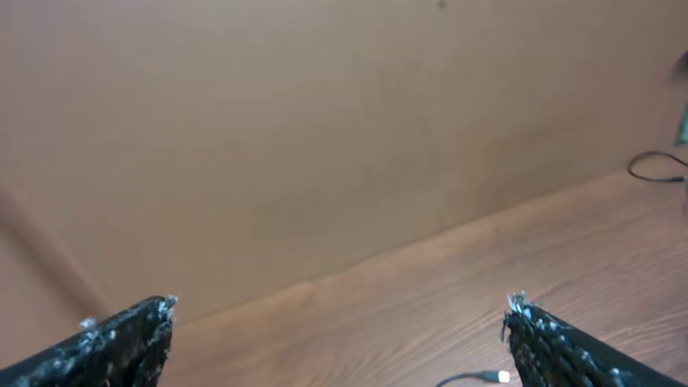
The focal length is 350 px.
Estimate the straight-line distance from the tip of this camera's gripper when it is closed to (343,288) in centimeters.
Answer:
73.4

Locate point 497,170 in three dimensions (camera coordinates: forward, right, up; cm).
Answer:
(84.6, 36.7, 5.9)

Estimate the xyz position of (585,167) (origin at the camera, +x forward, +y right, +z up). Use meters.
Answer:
(0.902, 0.623, 0.071)

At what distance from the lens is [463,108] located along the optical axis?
0.75 meters

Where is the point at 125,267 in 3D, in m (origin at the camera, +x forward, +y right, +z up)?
(0.757, -0.482, -0.159)

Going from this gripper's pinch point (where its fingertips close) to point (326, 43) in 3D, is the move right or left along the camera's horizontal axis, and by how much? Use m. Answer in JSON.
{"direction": "left", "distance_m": 0.034}

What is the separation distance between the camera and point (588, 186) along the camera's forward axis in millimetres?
879

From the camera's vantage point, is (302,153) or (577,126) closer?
(302,153)

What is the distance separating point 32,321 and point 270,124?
616 millimetres

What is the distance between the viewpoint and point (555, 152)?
85.7 centimetres

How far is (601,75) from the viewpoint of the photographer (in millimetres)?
777

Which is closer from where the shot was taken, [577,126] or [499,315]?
[499,315]

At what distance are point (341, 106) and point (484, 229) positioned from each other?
0.46 m

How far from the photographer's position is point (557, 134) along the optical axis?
2.731 ft

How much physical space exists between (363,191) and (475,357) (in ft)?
1.29

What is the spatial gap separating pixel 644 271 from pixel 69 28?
107.7 cm

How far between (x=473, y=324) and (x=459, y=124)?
412mm

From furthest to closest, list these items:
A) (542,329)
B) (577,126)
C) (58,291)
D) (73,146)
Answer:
(577,126) → (58,291) → (73,146) → (542,329)

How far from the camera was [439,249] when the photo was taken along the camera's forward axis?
32.72 inches

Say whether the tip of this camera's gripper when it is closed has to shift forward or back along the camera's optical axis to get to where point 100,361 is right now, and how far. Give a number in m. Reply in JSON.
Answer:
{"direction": "back", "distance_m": 0.028}

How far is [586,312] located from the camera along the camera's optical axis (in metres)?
0.62

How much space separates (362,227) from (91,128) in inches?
22.61

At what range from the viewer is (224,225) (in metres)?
0.76

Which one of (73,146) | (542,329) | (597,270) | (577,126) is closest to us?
(542,329)

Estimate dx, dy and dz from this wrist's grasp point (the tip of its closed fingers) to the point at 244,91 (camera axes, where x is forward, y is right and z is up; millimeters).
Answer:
(538, -183, 220)

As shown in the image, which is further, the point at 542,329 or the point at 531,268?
the point at 531,268

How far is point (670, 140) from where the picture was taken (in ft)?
3.01
